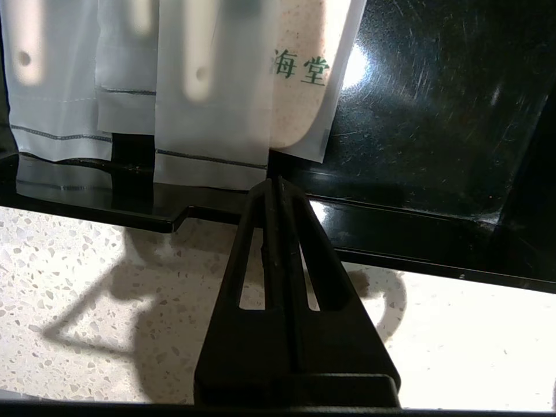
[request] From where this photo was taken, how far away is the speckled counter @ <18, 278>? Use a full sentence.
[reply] In this image, the depth of the speckled counter @ <18, 278> is roughly 17.3 centimetres.
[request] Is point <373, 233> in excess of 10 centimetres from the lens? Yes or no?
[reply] yes
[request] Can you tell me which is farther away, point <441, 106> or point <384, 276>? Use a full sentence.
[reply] As for point <441, 106> and point <384, 276>, the farther away is point <384, 276>.
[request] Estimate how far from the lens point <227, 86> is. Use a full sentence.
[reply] The camera sees point <227, 86> at a depth of 13.3 centimetres.
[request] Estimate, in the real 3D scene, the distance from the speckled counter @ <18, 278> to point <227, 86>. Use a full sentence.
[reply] A straight line from the speckled counter @ <18, 278> to point <227, 86> would be 14.0 centimetres long.
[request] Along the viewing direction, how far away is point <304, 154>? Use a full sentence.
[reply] The depth of point <304, 154> is 14.4 centimetres.
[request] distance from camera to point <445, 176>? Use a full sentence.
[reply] The camera sees point <445, 176> at a depth of 16.0 centimetres.
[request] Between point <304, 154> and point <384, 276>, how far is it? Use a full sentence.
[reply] A straight line from point <384, 276> to point <304, 154> would be 7.0 centimetres long.
